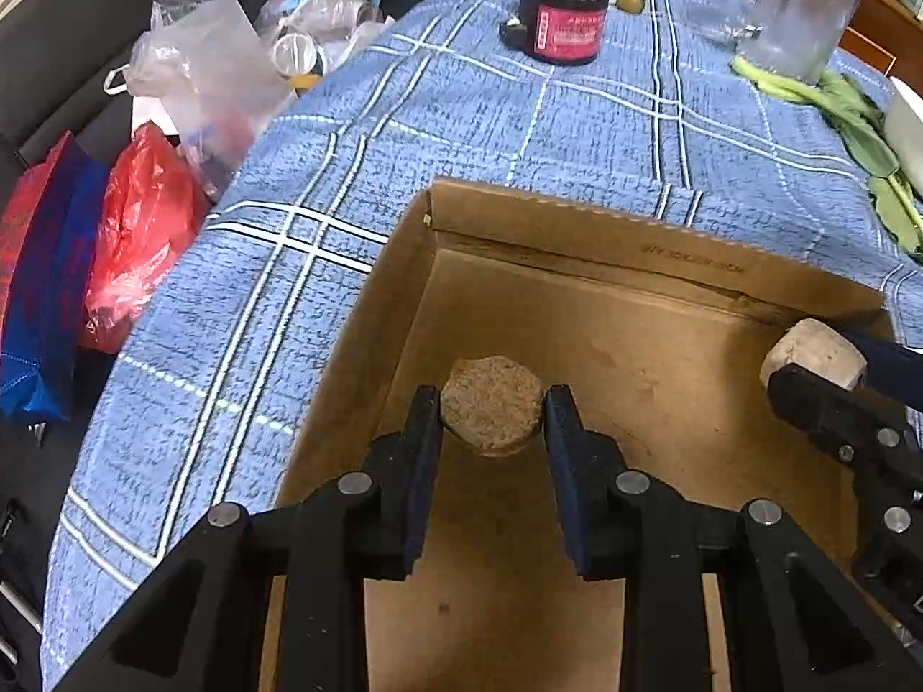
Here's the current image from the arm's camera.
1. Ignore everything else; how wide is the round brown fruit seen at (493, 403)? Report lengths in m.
Looks like 0.026 metres.
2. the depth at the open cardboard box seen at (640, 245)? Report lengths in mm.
It's about 152 millimetres away.
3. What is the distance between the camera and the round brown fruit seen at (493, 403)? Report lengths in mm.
The camera is 110 millimetres from the round brown fruit seen at (493, 403).
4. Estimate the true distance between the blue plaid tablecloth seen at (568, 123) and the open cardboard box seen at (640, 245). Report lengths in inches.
Around 4.1 inches.
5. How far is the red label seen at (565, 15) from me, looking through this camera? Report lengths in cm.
Roughly 23.1 centimetres.
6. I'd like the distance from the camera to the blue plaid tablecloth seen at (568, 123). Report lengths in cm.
Maybe 22.6 centimetres.
